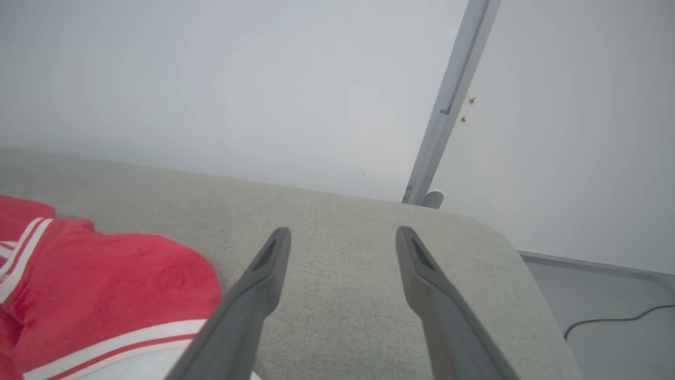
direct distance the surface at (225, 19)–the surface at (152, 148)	33.4cm.
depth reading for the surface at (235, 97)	49.2cm.
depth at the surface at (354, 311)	26.0cm.
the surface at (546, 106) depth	51.6cm.
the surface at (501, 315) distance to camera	28.6cm.
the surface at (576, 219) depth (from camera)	67.5cm.
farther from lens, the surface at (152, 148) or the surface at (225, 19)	The surface at (152, 148).
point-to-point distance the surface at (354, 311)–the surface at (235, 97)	43.1cm.
